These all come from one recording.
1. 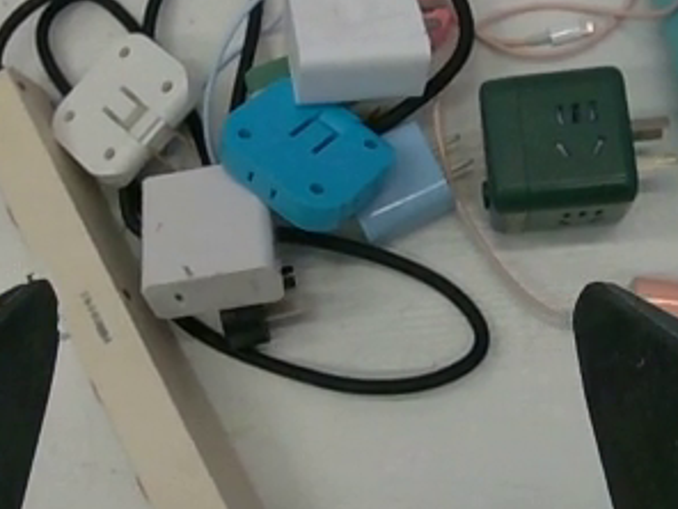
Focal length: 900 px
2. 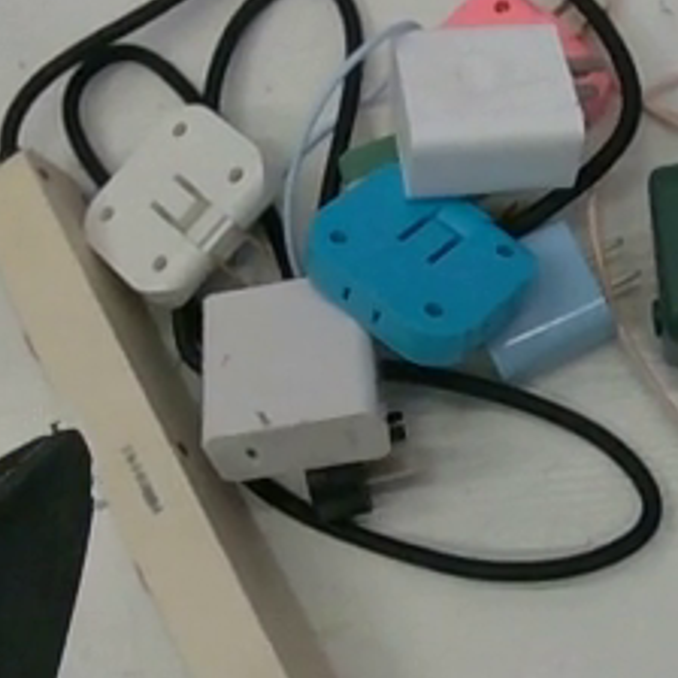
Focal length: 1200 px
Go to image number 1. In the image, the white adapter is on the left.
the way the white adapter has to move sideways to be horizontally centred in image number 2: right.
